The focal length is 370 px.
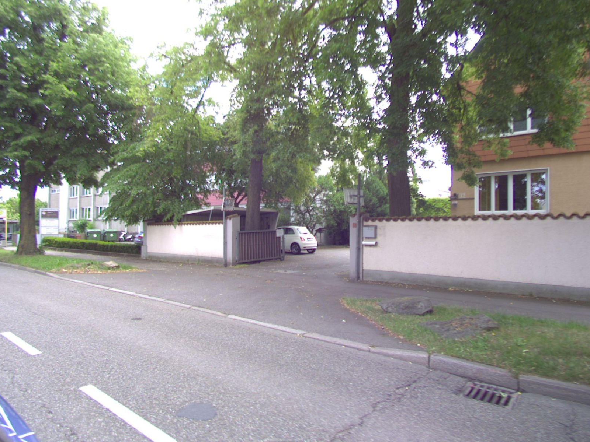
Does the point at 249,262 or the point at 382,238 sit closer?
the point at 382,238

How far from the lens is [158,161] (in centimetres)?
1844

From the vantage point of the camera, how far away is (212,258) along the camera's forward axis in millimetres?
14896

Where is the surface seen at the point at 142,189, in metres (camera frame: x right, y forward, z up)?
(-6.76, 16.12, 1.36)

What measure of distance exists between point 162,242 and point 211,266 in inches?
167

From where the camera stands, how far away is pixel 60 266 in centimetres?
1385

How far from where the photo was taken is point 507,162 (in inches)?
649

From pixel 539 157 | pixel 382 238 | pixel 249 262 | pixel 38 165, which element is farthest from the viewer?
pixel 38 165

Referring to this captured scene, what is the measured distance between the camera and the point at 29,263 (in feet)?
49.9

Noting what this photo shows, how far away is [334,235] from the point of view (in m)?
30.0

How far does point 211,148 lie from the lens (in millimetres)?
18692

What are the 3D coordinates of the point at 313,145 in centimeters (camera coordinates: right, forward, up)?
(45, 875, 175)

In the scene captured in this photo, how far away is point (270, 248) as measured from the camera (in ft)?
50.7

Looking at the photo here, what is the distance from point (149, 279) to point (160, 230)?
6448 mm

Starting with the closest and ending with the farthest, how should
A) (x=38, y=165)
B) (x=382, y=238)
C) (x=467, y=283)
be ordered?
(x=467, y=283), (x=382, y=238), (x=38, y=165)

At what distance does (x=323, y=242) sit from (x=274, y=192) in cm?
1217

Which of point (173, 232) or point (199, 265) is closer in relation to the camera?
point (199, 265)

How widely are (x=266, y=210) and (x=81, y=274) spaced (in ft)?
27.7

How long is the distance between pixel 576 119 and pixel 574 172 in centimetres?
631

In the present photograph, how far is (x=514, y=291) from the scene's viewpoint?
8186 mm

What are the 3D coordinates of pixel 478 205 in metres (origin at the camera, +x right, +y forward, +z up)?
(8.57, 17.33, 0.71)

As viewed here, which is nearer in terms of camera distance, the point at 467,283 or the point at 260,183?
the point at 467,283

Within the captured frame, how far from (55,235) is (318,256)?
23.3 meters
